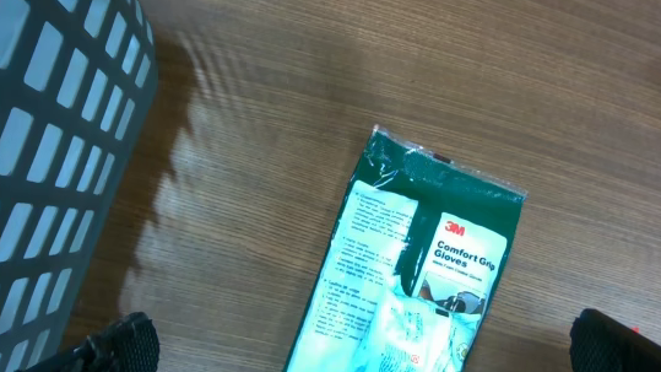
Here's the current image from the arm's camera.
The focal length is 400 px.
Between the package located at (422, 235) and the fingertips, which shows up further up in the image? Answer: the package located at (422, 235)
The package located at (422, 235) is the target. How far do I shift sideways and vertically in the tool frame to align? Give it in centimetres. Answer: 4.3 centimeters to the right, then 8.8 centimeters down
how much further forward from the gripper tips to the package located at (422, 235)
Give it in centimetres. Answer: around 18.5 centimeters
